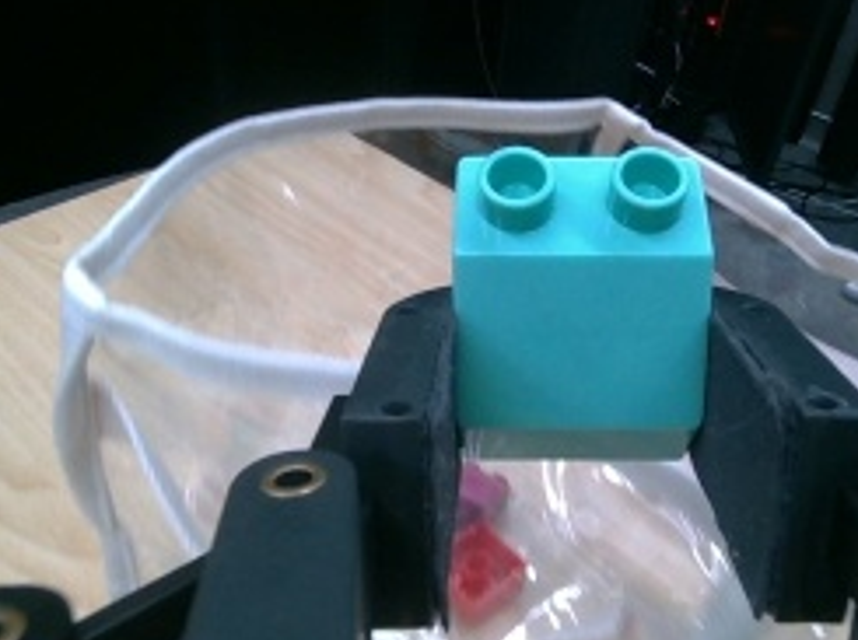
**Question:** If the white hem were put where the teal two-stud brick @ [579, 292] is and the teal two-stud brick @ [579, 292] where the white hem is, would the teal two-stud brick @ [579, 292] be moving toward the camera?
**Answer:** No.

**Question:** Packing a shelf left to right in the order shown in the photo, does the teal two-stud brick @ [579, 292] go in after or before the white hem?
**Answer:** After.

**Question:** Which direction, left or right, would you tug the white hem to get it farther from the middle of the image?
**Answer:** Left.

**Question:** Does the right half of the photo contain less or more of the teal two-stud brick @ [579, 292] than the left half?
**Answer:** More.

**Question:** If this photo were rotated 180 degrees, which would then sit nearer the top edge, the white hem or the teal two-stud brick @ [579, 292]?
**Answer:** The teal two-stud brick.

